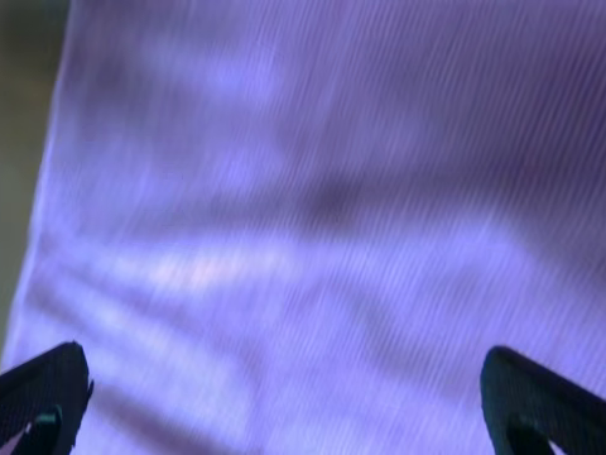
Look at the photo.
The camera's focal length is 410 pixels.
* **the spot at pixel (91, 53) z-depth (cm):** 19
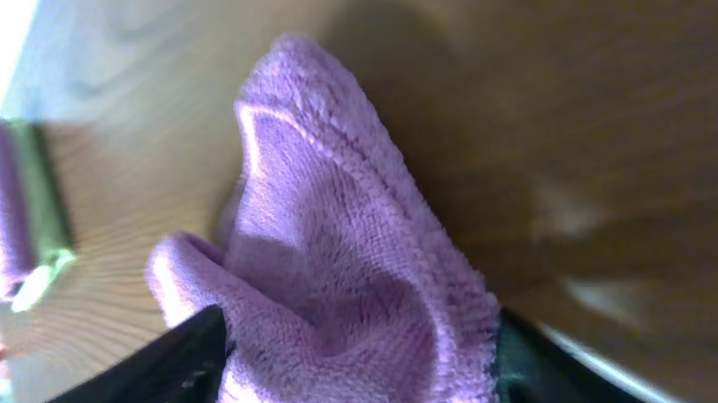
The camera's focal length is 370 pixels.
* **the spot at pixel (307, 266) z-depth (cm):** 13
